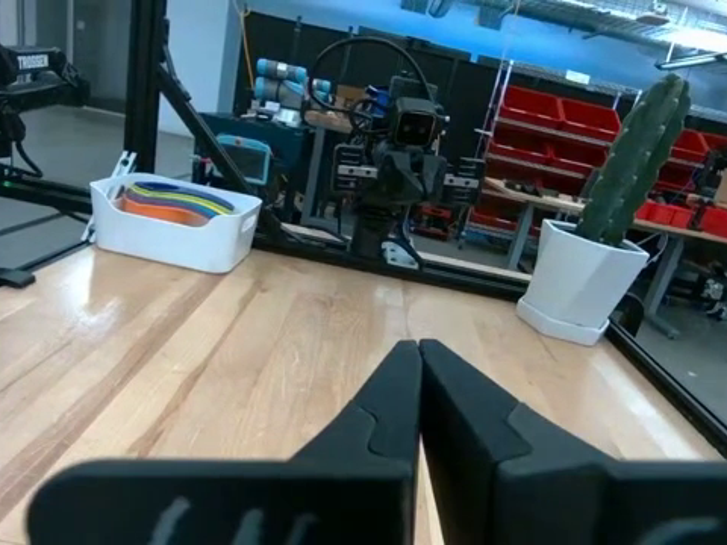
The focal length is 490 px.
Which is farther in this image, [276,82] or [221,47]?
[221,47]

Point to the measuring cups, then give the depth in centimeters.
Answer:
(177,197), 65.1 centimeters

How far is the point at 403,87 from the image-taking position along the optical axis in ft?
2.02

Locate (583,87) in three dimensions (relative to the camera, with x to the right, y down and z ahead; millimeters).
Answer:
(1796, -1512, 3955)

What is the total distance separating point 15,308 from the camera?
442 mm

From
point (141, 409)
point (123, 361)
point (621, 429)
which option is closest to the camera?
point (141, 409)

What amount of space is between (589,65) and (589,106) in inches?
35.97

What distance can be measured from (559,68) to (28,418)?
16.218ft

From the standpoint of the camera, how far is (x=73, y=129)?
191.07 inches

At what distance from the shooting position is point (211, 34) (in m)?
4.29

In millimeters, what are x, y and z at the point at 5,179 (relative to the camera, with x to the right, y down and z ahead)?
(-545, -142, 743)

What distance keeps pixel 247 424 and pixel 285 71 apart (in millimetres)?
2556

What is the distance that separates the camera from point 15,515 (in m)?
0.25

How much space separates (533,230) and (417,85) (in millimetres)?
3332

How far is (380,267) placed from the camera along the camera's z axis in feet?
2.40

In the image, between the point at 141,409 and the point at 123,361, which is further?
the point at 123,361

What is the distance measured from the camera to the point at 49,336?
409 millimetres

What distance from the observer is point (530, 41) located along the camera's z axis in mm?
4399
